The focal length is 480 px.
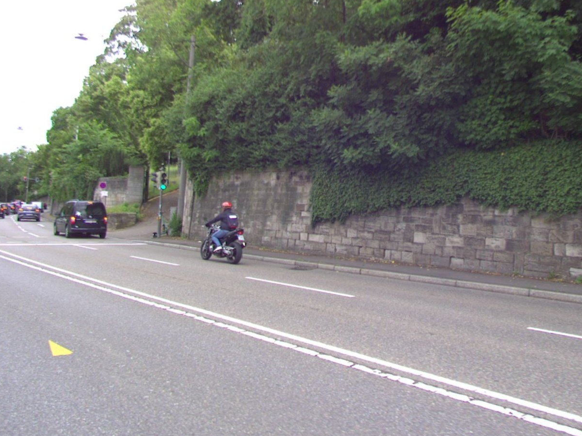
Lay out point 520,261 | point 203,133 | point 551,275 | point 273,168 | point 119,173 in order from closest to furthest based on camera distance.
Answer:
1. point 551,275
2. point 520,261
3. point 273,168
4. point 203,133
5. point 119,173

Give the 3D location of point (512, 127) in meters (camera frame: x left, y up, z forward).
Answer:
(-5.03, 2.00, 10.41)

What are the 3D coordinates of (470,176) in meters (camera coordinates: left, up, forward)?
(-4.39, 0.97, 11.38)

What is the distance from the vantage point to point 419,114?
1193 centimetres

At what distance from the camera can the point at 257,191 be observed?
60.0 feet

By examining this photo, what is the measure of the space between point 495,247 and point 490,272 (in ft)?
2.90

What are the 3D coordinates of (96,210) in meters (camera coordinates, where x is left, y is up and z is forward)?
(9.03, 0.39, 23.44)

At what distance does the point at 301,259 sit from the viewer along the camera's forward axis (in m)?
13.8

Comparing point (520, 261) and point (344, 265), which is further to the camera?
point (344, 265)

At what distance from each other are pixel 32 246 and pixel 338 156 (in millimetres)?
10626

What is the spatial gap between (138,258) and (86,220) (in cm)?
1090

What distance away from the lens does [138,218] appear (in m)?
31.8

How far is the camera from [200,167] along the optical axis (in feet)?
70.2

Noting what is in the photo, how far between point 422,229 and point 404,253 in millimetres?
840

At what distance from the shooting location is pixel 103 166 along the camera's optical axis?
37.0m

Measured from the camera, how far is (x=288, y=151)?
1663 cm

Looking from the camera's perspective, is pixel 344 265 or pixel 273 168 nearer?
pixel 344 265

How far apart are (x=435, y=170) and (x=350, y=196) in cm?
303

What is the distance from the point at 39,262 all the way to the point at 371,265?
7.78 metres

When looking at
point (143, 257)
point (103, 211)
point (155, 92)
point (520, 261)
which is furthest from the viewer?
point (155, 92)

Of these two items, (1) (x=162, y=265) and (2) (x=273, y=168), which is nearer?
(1) (x=162, y=265)

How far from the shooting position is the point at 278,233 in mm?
17071

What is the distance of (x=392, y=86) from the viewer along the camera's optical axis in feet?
41.5
